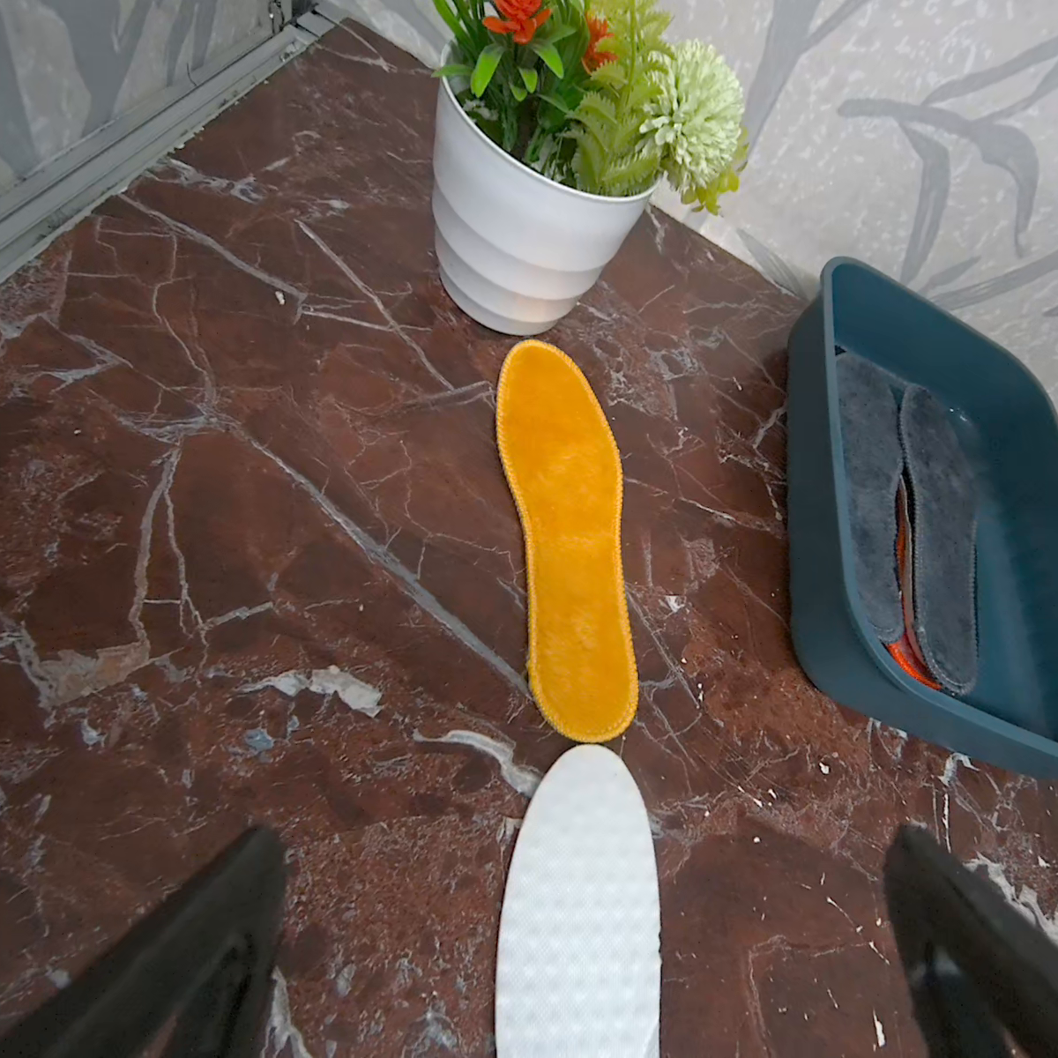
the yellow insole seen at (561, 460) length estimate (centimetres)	23.7
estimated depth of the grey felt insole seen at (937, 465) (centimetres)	45.0
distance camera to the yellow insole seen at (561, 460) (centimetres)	35.7
